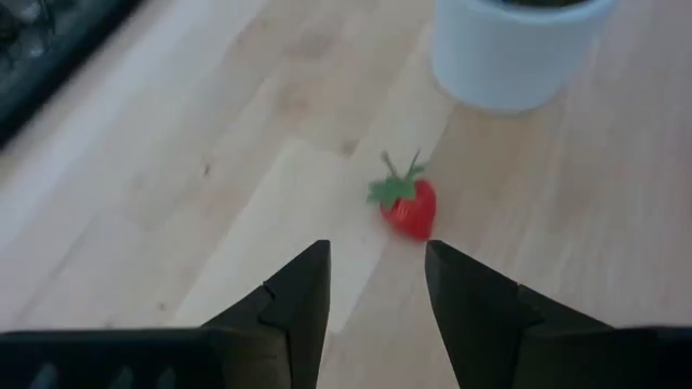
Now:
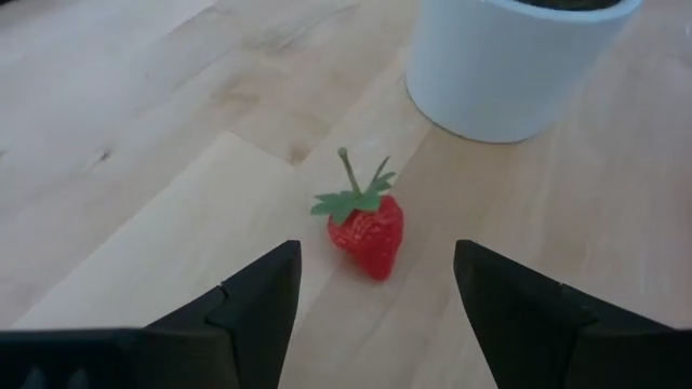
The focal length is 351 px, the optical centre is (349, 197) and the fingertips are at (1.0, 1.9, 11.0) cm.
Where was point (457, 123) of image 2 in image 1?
[478, 98]
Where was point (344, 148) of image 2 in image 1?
[385, 151]
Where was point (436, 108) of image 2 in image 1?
[460, 89]
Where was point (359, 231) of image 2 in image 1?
[403, 212]
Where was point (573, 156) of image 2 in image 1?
[583, 115]
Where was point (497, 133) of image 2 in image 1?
[513, 104]
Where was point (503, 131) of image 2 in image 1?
[516, 101]
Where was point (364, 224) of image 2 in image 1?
[406, 207]
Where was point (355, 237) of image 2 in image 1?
[400, 216]
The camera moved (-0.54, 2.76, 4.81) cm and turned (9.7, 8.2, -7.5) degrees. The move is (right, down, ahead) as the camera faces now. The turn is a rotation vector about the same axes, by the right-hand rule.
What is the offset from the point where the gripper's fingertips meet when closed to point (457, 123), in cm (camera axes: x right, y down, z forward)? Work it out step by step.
In image 1: (478, 98)
Lens distortion: small
Without the rotation = (478, 98) rotated by (-9.7, -8.2, 7.5) degrees = (428, 176)
Parallax in y = 176 - 123 = 53 px
Pixels from centre = 176 - 197 = -21 px
Depth = (focal length * move down - pixels from centre * move ahead) / parallax = (351 * 2.76 - (-21) * 4.81) / 53 = (968.76 - (-101.01)) / 53 = 1069.77 / 53 = 20.2 cm
Right of the camera = (x - centre x) * depth / focal length = (457 - 349) * 20.2 / 351 = 6.2 cm
Down from the camera = (y - centre y) * depth / focal length = (123 - 197) * 20.2 / 351 = -4.3 cm
Offset = (right, down, depth) - fingertips = (6.2, -4.3, 20.2) - (1.0, 1.9, 11.0) = (5.2, -6.2, 9.2) cm
Would the fingertips close on that exact spot? no
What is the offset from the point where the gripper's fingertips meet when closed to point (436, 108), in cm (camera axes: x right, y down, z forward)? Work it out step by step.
In image 1: (460, 89)
Lens distortion: small
Without the rotation = (460, 89) rotated by (-9.7, -8.2, 7.5) degrees = (413, 165)
Parallax in y = 165 - 108 = 57 px
Pixels from centre = 165 - 197 = -32 px
Depth = (focal length * move down - pixels from centre * move ahead) / parallax = (351 * 2.76 - (-32) * 4.81) / 57 = (968.76 - (-153.92)) / 57 = 1122.68 / 57 = 19.7 cm
Right of the camera = (x - centre x) * depth / focal length = (436 - 349) * 19.7 / 351 = 4.9 cm
Down from the camera = (y - centre y) * depth / focal length = (108 - 197) * 19.7 / 351 = -5.0 cm
Offset = (right, down, depth) - fingertips = (4.9, -5.0, 19.7) - (1.0, 1.9, 11.0) = (3.9, -6.9, 8.7) cm
Would the fingertips close on that exact spot? no
